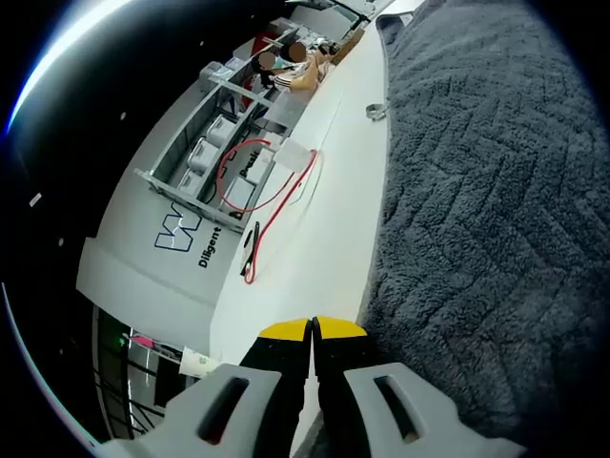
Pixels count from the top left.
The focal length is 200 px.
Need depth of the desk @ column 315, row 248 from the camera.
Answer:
About 0.188 m
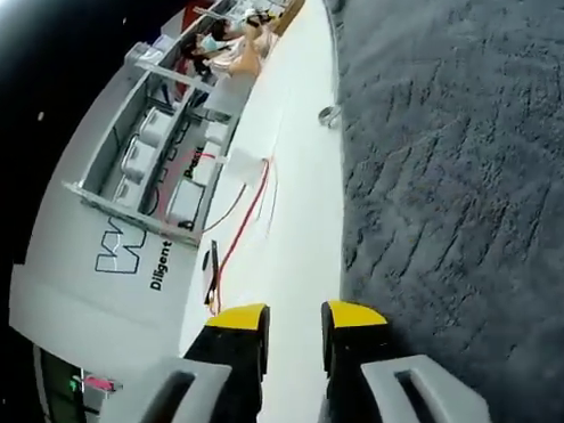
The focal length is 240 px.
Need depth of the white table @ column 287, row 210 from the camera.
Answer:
About 0.243 m
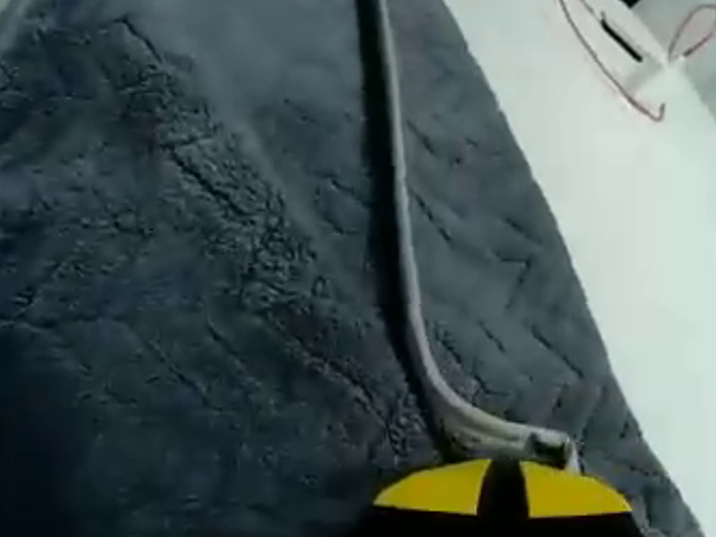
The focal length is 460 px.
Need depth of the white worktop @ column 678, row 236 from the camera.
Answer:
About 0.268 m
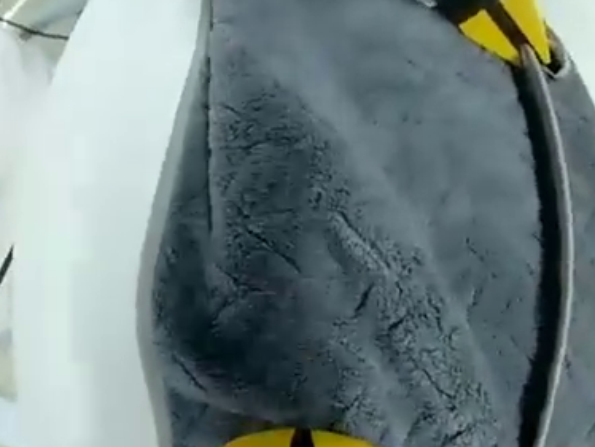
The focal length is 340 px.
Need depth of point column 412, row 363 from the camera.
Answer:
About 0.110 m
